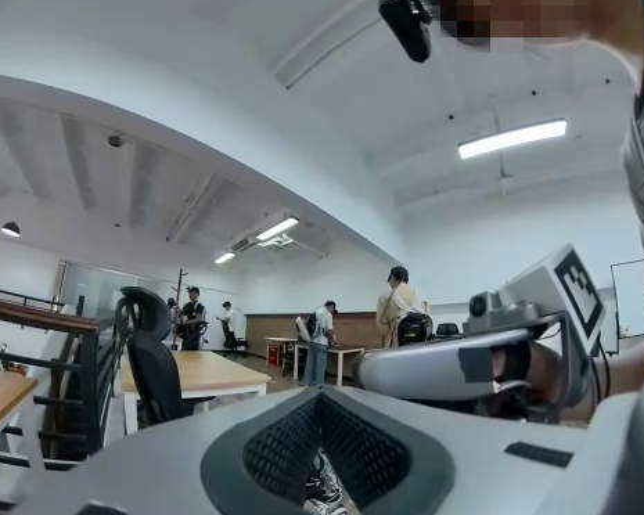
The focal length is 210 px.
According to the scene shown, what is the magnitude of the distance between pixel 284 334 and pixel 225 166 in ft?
13.70

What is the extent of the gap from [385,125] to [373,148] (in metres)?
0.41

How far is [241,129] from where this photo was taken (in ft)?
4.67

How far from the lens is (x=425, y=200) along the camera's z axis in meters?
3.21

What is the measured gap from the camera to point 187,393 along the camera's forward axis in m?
0.77

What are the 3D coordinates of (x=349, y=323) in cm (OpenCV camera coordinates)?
(56.5, 132.1, 403.6)

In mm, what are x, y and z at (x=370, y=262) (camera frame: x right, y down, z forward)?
(962, 85, 4099)

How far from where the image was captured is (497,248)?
259.9 cm

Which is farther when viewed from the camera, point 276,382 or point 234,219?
point 234,219

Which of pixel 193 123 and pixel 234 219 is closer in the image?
pixel 193 123

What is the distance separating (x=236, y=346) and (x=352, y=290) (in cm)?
348.5

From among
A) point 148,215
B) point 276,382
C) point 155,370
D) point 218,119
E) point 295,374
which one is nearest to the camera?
point 155,370

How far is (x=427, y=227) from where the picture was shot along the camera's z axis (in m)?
3.36

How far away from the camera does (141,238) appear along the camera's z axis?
15.385 feet

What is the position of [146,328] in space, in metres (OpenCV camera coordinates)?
(-0.563, 0.209, 0.519)

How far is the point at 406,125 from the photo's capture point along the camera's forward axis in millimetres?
2360

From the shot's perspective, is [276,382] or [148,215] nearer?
[276,382]

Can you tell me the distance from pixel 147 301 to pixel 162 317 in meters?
0.08

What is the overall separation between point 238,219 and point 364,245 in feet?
10.36

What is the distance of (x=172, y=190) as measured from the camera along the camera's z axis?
3.65 m

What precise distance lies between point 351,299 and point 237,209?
3007 millimetres

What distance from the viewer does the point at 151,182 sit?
3335mm

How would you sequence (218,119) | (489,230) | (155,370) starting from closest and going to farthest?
(155,370), (218,119), (489,230)
